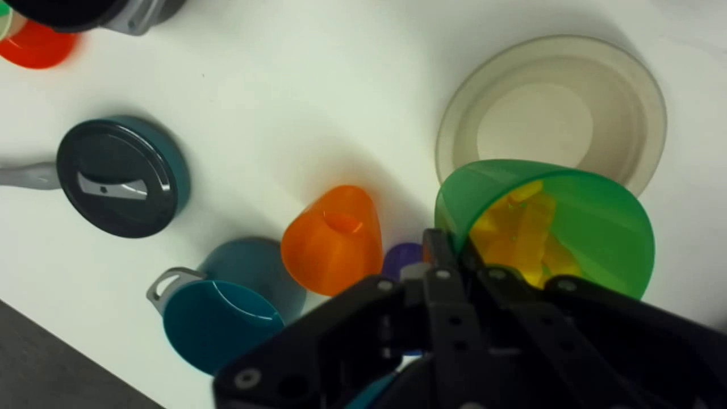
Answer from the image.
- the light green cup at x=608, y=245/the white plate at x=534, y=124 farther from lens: the white plate
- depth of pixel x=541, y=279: 7.7 inches
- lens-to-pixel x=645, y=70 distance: 10.8 inches
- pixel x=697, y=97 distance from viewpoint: 12.1 inches
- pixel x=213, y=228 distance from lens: 16.3 inches
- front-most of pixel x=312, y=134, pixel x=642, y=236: pixel x=642, y=236
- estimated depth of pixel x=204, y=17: 13.1 inches
